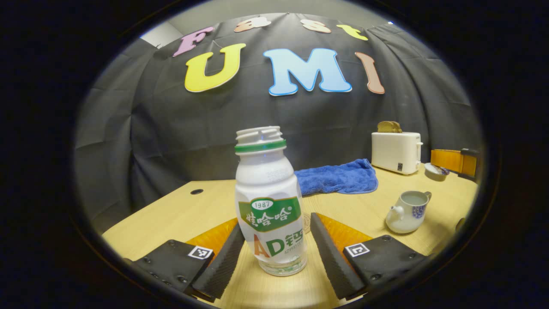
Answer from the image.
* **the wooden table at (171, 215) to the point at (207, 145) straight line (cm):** 33.3
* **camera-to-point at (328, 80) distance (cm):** 43.9
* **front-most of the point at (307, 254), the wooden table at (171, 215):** point at (307, 254)
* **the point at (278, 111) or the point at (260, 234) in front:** point at (260, 234)
